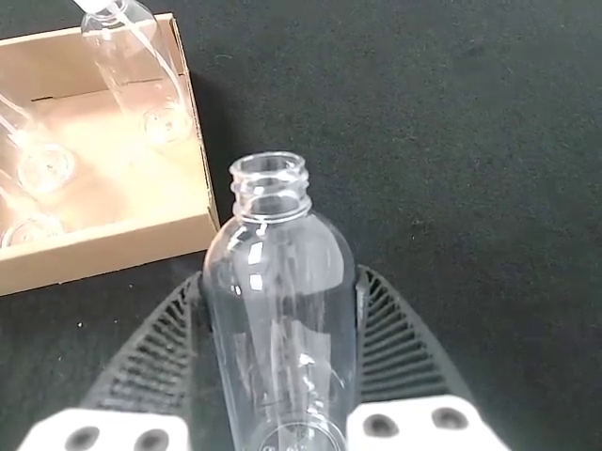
**Question:** closest to cam between the surface at <385, 54> and the cardboard box at <104, 246>?
**Answer:** the cardboard box at <104, 246>

**Question:** Does the surface at <512, 274> lie farther from the camera than the surface at <272, 14>?
**Answer:** no

**Question:** What's the depth to the surface at <350, 169>? I need it in millimeters.
**Answer:** about 291 mm

**Question:** Depth reading at the surface at <198, 262>? I need it in millimeters.
**Answer:** about 269 mm

**Question:** please estimate depth for the surface at <162, 258>
I need it in millimeters.
**Answer:** about 269 mm

**Question:** Camera-to-surface at <82, 345> range? I need it in millimeters.
**Answer:** about 249 mm

